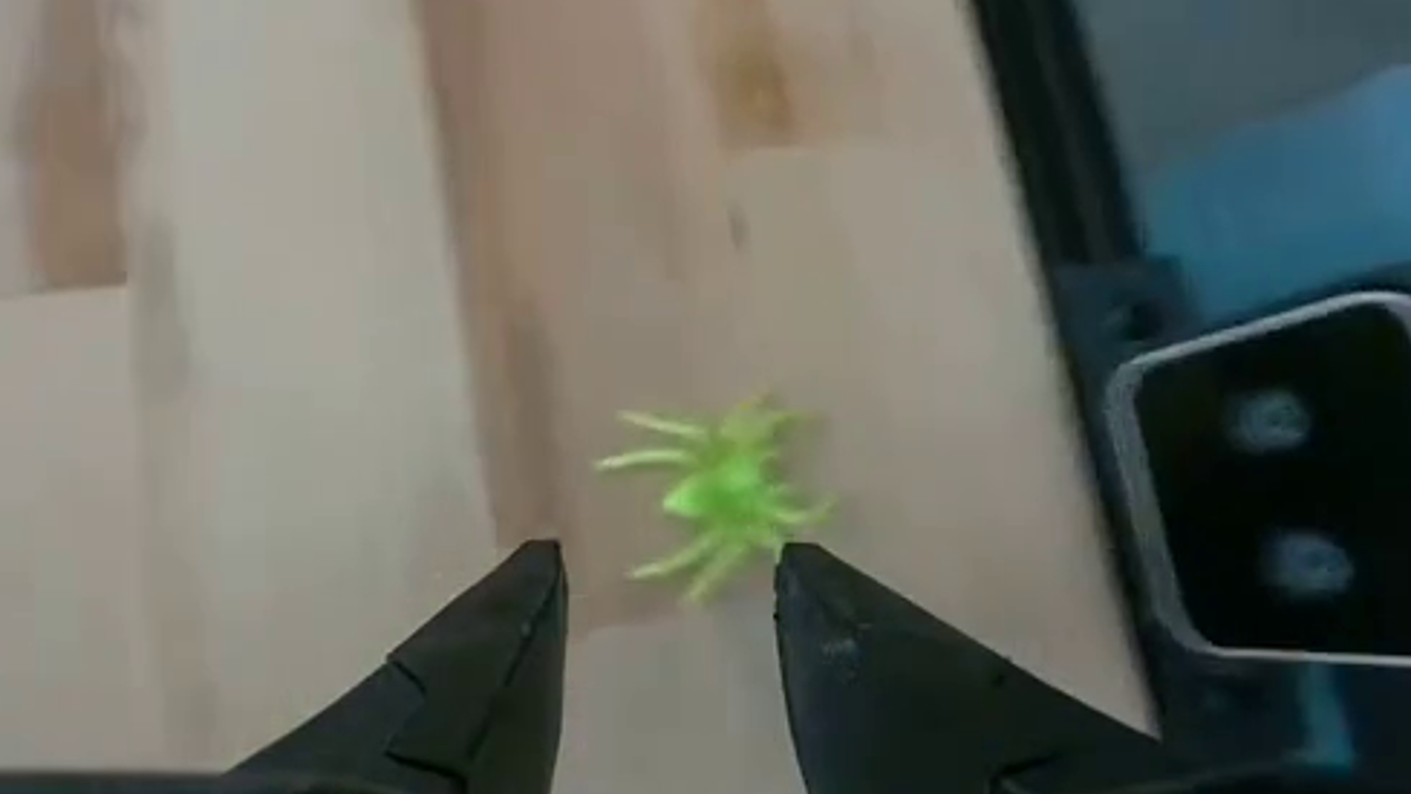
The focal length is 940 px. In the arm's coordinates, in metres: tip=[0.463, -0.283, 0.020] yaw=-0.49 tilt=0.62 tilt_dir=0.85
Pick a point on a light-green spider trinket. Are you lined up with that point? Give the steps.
Light-green spider trinket: at (719, 492)
Going straight down, the gripper lands at: (638, 606)
Offset right in the image: about 0.012 m
Offset up in the image: about 0.016 m
Image right, in the arm's axes = (cos(yaw), sin(yaw)) = (cos(-0.49), sin(-0.49)) = (0.882, -0.471)
Image up, in the arm's axes = (-sin(yaw), cos(yaw)) = (0.471, 0.882)
Move = offset right * image right + offset up * image up = 0.012 * (0.882, -0.471) + 0.016 * (0.471, 0.882) = (0.018, 0.008) m
New position = tip + move = (0.463, -0.283) + (0.018, 0.008) = (0.481, -0.275) m
Distance to move = sqrt(0.018^2 + 0.008^2) = 0.01970 m
Lined up (within 0.02 m)? 0.01970 < 0.02, so yes
